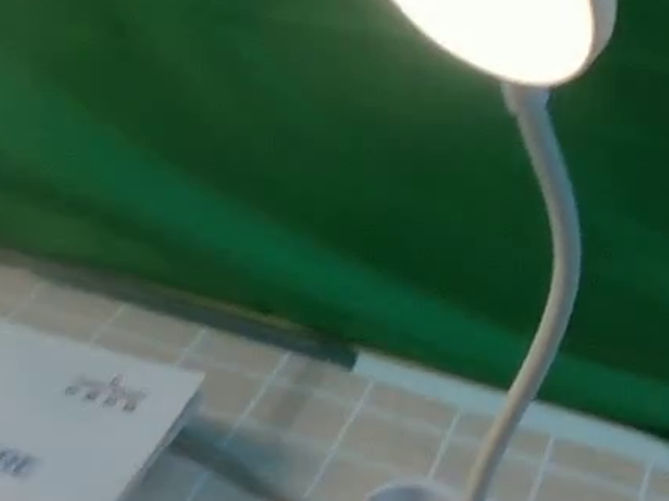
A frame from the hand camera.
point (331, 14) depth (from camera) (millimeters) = 689
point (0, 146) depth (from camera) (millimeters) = 770
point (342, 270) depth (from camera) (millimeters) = 740
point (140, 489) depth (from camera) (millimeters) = 629
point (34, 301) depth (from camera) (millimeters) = 743
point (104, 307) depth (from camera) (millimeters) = 746
